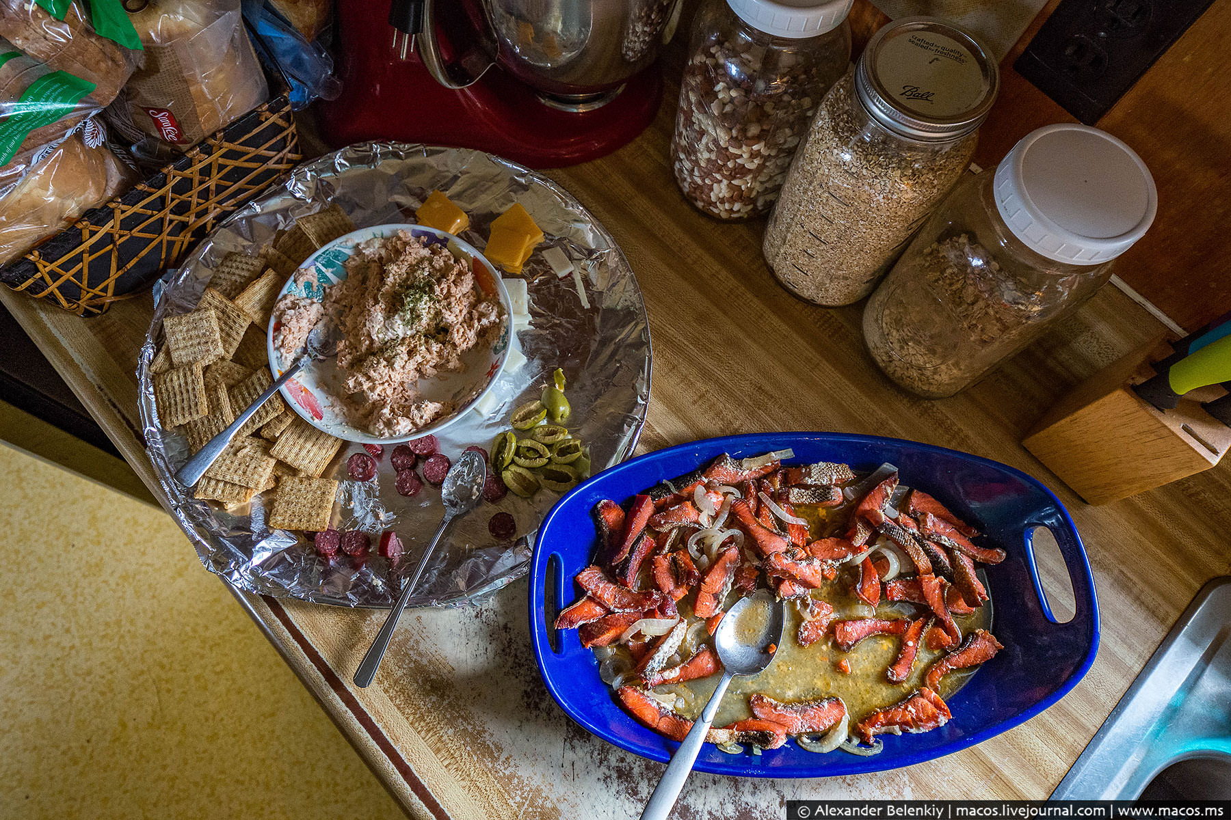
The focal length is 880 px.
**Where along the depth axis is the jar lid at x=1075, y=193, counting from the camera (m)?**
Approximately 0.471 m.

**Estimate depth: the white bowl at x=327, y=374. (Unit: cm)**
66.5 cm or so.

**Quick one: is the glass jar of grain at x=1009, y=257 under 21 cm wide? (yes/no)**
yes

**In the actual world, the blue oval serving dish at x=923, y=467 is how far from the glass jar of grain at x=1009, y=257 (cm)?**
About 15.0 cm apart.

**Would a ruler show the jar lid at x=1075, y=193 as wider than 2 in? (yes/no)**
yes

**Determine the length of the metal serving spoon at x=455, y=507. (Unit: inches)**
About 7.3 in, I think.

